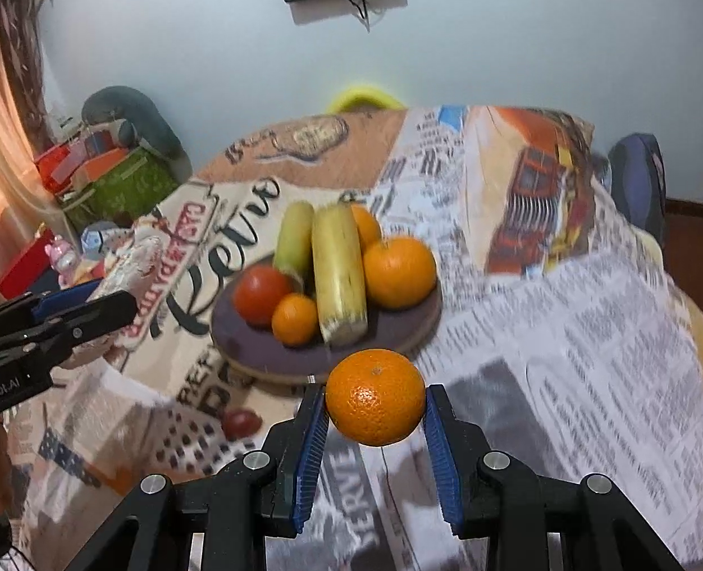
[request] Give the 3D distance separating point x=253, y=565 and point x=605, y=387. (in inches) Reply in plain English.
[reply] Roughly 9.2 inches in a straight line.
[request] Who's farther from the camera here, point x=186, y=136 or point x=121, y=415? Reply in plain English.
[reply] Point x=186, y=136 is further away.
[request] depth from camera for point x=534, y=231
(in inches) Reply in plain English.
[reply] Maybe 12.3 inches.
